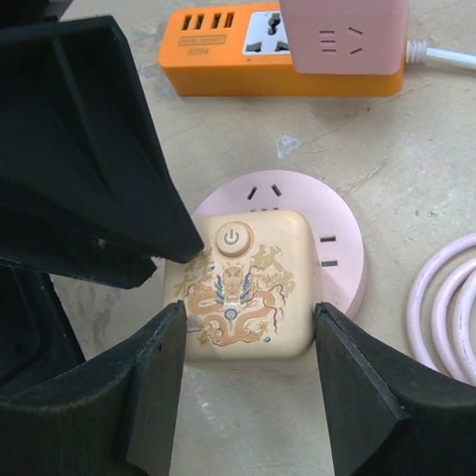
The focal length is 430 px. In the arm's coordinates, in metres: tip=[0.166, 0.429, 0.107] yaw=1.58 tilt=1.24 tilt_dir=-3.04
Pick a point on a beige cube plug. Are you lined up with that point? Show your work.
Beige cube plug: at (247, 287)
Spot straight below the gripper: (251, 320)
Offset right in the image ≈ -0.002 m
Offset up in the image ≈ 0.012 m
Image right, in the arm's axes = (cos(yaw), sin(yaw)) = (cos(1.58), sin(1.58)) = (-0.009, 1.000)
Image up, in the arm's axes = (-sin(yaw), cos(yaw)) = (-1.000, -0.009)
Move = offset right * image right + offset up * image up = -0.002 * (-0.009, 1.000) + 0.012 * (-1.000, -0.009) = (-0.012, -0.002) m
Target = tip + move = (0.166, 0.429) + (-0.012, -0.002) = (0.154, 0.427) m
Distance to move = sqrt((-0.012)^2 + (-0.002)^2) = 0.012 m
Lined up (within 0.02 m)? 0.012 < 0.02, so yes
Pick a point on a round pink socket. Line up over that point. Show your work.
Round pink socket: at (265, 190)
Spot straight below the gripper: (251, 320)
Offset right in the image ≈ -0.009 m, ignoring height (the point only appears right of the landing spot because of the viewpoint)
Offset up in the image ≈ 0.085 m
Image right, in the arm's axes = (cos(yaw), sin(yaw)) = (cos(1.58), sin(1.58)) = (-0.009, 1.000)
Image up, in the arm's axes = (-sin(yaw), cos(yaw)) = (-1.000, -0.009)
Move = offset right * image right + offset up * image up = -0.009 * (-0.009, 1.000) + 0.085 * (-1.000, -0.009) = (-0.085, -0.010) m
Target = tip + move = (0.166, 0.429) + (-0.085, -0.010) = (0.081, 0.419) m
Distance to move = sqrt((-0.085)^2 + (-0.010)^2) = 0.086 m
Already lined up (within 0.02 m)? 0.086 >= 0.02, so no
